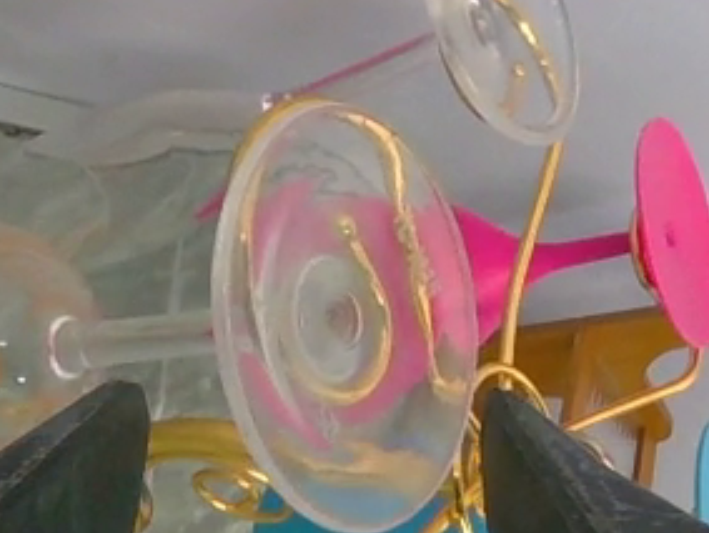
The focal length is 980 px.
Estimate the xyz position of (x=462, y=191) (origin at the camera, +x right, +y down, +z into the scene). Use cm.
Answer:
(9.2, -6.4, 84.7)

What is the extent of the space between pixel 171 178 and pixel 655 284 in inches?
15.16

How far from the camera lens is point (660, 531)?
0.089 meters

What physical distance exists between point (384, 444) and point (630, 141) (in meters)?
0.604

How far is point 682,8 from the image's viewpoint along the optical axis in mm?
508

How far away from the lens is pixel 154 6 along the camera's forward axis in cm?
46.5

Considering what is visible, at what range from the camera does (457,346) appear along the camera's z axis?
0.182 meters

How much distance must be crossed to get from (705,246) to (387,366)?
0.202 metres

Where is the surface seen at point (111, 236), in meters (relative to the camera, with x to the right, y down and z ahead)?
(-0.140, -0.017, 0.567)

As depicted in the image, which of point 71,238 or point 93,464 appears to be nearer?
point 93,464

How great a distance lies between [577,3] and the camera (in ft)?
1.634

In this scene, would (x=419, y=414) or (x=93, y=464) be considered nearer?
(x=93, y=464)

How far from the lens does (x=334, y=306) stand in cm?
16.3

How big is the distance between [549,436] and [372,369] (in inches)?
2.12

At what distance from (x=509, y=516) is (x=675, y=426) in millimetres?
730

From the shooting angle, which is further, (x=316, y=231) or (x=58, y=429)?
(x=316, y=231)

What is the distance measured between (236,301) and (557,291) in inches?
27.00

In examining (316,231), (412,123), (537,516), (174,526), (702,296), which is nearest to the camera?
(537,516)

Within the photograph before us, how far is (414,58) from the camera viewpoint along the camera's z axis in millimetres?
562

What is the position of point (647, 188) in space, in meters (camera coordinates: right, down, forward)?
(0.089, -0.023, 0.298)

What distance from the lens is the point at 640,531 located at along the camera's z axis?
8.9 centimetres

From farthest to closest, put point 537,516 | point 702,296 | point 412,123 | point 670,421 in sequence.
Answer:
1. point 670,421
2. point 412,123
3. point 702,296
4. point 537,516

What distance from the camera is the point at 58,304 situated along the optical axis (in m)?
0.203
